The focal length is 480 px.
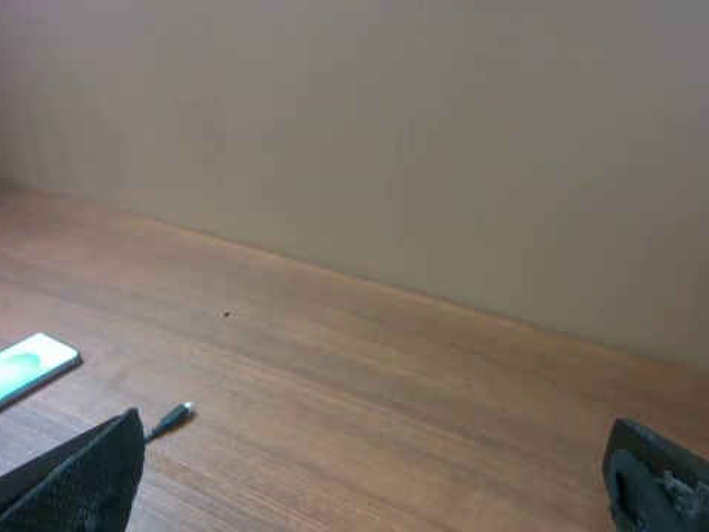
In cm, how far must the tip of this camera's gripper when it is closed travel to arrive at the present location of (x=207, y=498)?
33.6

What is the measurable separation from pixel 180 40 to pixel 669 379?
0.77 metres

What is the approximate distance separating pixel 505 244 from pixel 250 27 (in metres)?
0.43

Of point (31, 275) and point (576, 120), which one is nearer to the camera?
point (576, 120)

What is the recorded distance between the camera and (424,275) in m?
0.67

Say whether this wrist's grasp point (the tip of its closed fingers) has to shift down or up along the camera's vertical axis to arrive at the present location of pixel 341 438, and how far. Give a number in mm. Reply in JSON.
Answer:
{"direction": "down", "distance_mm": 122}

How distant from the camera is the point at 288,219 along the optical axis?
72.0cm

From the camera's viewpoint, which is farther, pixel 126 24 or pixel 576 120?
pixel 126 24

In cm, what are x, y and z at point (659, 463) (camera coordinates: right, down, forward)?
(5.0, 3.2, 7.5)

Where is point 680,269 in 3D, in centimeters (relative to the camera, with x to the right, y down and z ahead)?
(37.7, 0.4, 53.4)

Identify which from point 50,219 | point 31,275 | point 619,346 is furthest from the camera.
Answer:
point 50,219

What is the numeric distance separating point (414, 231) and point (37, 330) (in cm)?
45.9

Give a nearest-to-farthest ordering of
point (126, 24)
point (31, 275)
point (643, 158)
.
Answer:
point (643, 158), point (31, 275), point (126, 24)

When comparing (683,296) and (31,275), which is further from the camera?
(31,275)

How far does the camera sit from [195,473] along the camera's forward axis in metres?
0.39

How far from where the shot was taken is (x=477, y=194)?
0.59 metres

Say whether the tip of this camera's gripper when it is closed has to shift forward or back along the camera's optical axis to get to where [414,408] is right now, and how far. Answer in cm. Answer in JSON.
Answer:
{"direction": "forward", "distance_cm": 38.3}

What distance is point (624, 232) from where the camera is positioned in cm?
54.3

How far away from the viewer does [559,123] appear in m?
0.53

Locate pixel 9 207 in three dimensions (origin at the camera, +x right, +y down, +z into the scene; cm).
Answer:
(-57.6, -9.8, 81.8)

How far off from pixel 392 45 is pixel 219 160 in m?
0.31

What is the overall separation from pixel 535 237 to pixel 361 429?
320 millimetres

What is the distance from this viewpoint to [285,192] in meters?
0.70

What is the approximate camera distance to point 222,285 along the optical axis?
65.3cm

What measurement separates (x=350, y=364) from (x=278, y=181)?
306 mm

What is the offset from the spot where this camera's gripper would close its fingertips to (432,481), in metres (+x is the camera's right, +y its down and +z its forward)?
(0.062, 0.148, 0.308)

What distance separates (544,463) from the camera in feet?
1.40
